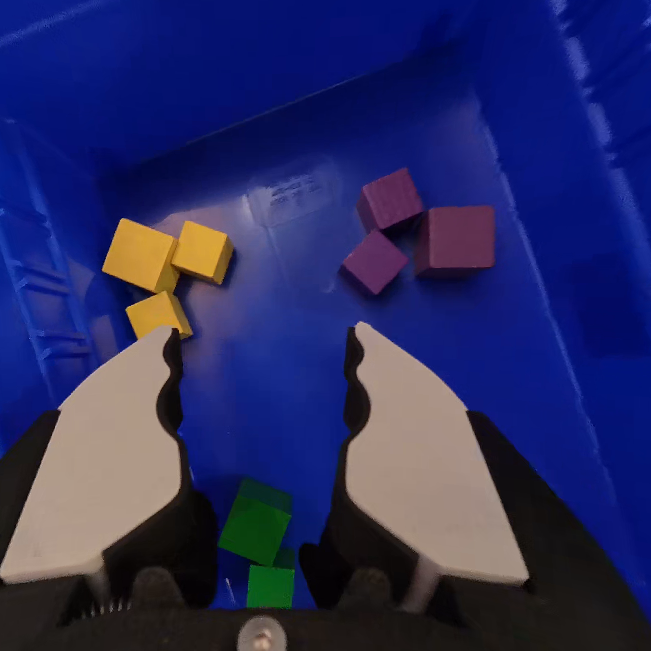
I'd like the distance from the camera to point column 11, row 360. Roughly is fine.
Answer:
about 10 centimetres
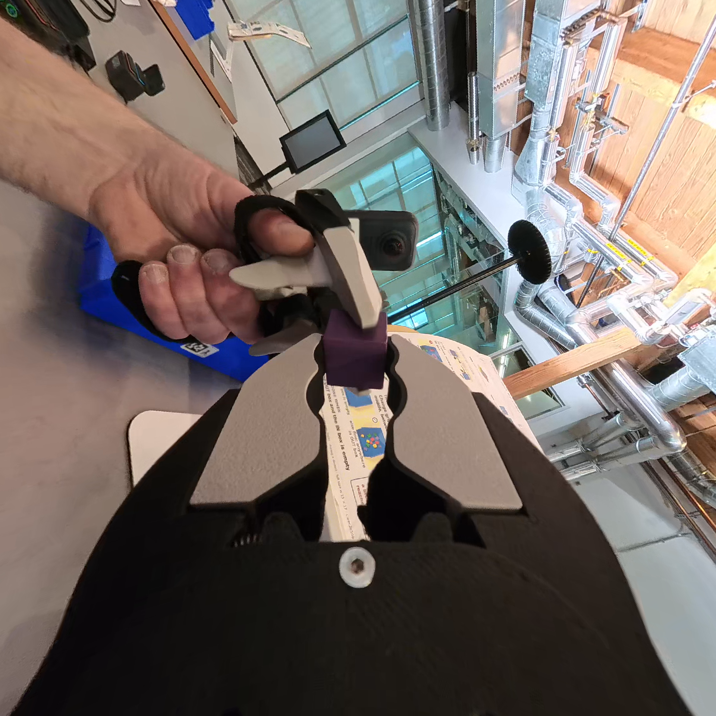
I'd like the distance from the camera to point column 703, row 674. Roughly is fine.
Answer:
about 281 centimetres
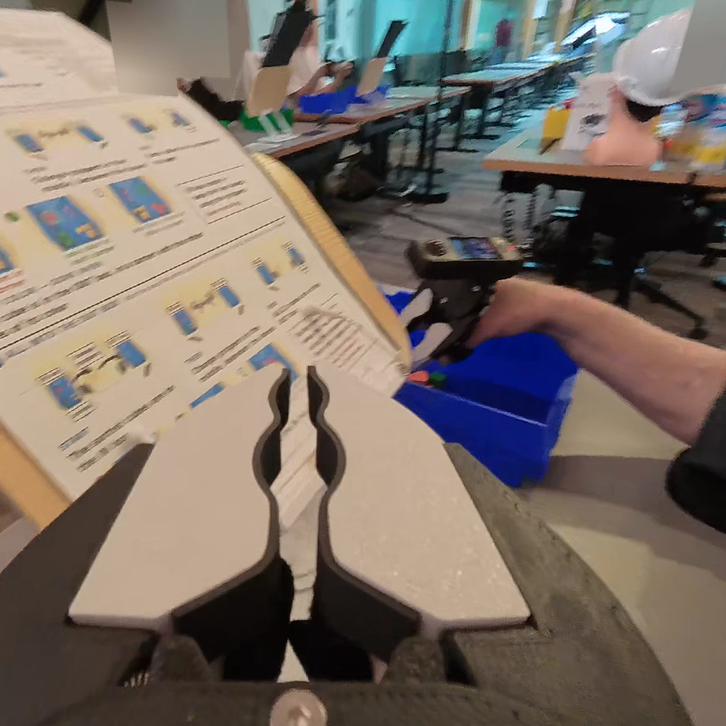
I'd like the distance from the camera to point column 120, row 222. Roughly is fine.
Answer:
about 28 centimetres
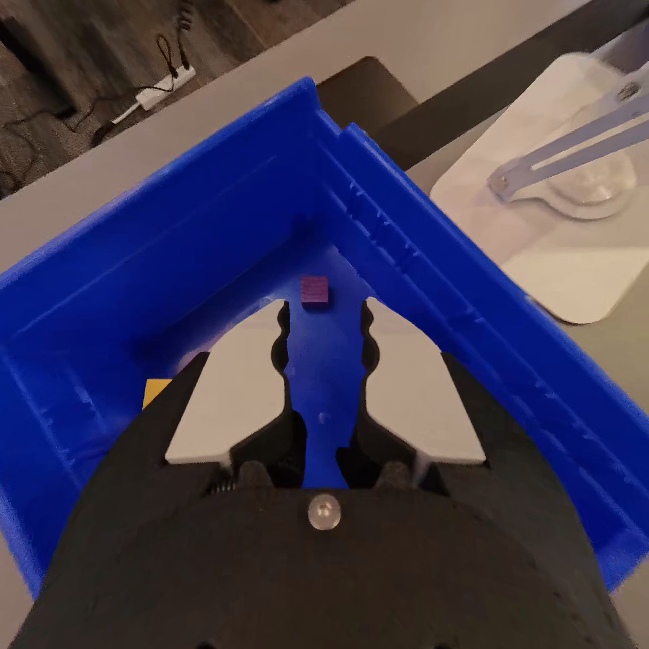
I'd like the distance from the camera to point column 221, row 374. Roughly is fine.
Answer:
about 8 centimetres
